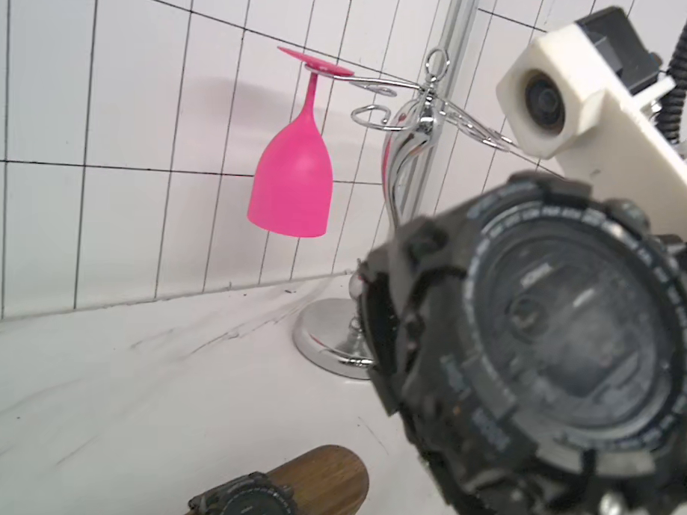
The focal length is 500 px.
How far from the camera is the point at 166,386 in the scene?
50.8cm

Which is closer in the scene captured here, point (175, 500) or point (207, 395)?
point (175, 500)

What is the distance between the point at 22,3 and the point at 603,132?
49.7 centimetres

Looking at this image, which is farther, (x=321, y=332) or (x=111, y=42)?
(x=321, y=332)

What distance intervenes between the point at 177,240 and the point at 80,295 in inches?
4.15

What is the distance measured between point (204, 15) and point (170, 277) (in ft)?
0.91

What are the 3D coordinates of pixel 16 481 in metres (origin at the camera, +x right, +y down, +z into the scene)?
(-0.203, 0.139, 0.402)

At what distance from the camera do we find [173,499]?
40.5 cm

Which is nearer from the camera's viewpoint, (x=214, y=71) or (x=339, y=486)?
(x=339, y=486)

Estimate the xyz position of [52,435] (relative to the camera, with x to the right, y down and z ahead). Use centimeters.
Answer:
(-19.9, 12.3, 44.1)

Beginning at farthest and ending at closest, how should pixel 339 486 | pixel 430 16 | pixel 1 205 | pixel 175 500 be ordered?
pixel 430 16 > pixel 1 205 > pixel 175 500 > pixel 339 486

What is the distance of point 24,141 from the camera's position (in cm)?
54.2

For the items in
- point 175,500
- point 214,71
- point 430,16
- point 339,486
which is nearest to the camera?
point 339,486

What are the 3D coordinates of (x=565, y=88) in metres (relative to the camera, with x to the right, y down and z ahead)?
(0.072, -0.052, 0.152)

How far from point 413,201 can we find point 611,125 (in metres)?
0.74

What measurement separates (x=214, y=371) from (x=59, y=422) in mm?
124

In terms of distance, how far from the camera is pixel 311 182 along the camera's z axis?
558 mm

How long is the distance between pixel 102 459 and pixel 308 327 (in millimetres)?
239

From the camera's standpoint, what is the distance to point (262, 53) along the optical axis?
2.075 ft

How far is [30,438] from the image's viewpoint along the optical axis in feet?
1.43

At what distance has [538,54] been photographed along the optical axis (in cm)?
15.6

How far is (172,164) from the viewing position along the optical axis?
2.050 ft

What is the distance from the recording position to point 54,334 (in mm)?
544
